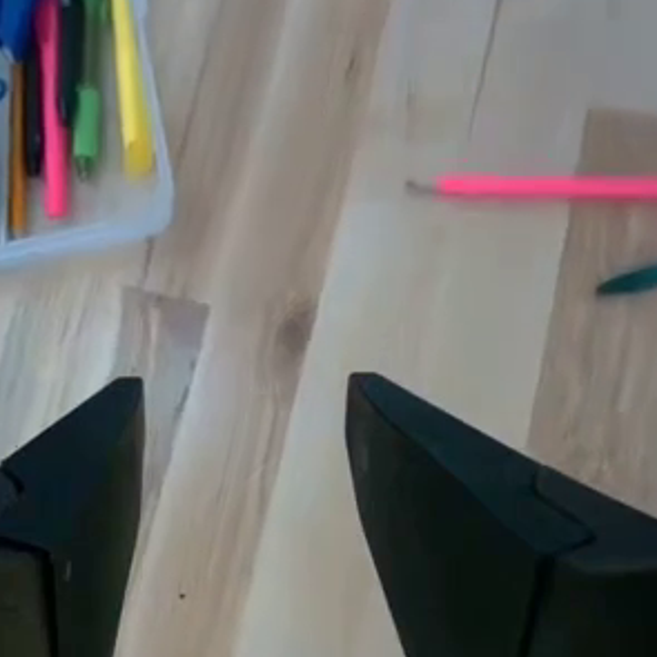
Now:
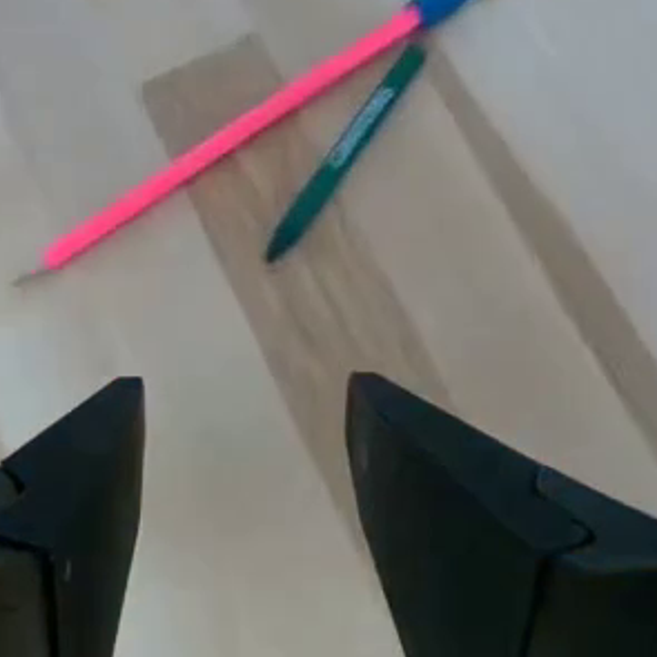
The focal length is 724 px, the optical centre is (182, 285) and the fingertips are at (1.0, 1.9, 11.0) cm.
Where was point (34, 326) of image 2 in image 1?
[398, 222]
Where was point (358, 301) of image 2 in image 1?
[645, 366]
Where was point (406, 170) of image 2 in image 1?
out of view
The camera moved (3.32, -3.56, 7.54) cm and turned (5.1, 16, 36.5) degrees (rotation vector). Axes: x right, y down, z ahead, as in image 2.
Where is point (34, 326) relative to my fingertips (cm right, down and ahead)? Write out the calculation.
Match in image 1: (398, 222)
Lens distortion: small
Corrected for the turn = (398, 222) rotated by (-5.1, -16, -36.5) degrees = (145, 234)
Shift in x = 145 − 34 = 111 px
Pixels from centre = 145 − 182 = -37 px
Depth = (focal length × move right − pixels from centre × move ahead) / shift = (724 × 3.32 − (-37) × 7.54) / 111 = (2403.68 − (-278.98)) / 111 = 2682.66 / 111 = 24.2 cm
Right of the camera = (x − centre x) × depth / focal length = (34 − 182) × 24.2 / 724 = -4.9 cm
Down from the camera = (y − centre y) × depth / focal length = (326 − 285) × 24.2 / 724 = 1.4 cm
Offset = (right, down, depth) − fingertips = (-4.9, 1.4, 24.2) − (1.0, 1.9, 11.0) = (-5.9, -0.5, 13.2) cm
Would closing now pinch that exact spot? no
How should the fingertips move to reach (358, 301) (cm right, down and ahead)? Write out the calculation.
Match in image 1: (645, 366)
Lens distortion: small
Corrected for the turn = (645, 366) rotated by (-5.1, -16, -36.5) degrees = (390, 215)
Shift in y = 215 − 301 = -86 px
Pixels from centre = 215 − 285 = -70 px
Depth = (focal length × move down − pixels from centre × move ahead) / shift = (724 × (-3.56) − (-70) × 7.54) / (-86) = (-2577.44 − (-527.8)) / (-86) = -2049.64 / (-86) = 23.8 cm
Right of the camera = (x − centre x) × depth / focal length = (358 − 182) × 23.8 / 724 = 5.8 cm
Down from the camera = (y − centre y) × depth / focal length = (301 − 285) × 23.8 / 724 = 0.5 cm
Offset = (right, down, depth) − fingertips = (5.8, 0.5, 23.8) − (1.0, 1.9, 11.0) = (4.8, -1.4, 12.8) cm
Would closing now pinch that exact spot? no
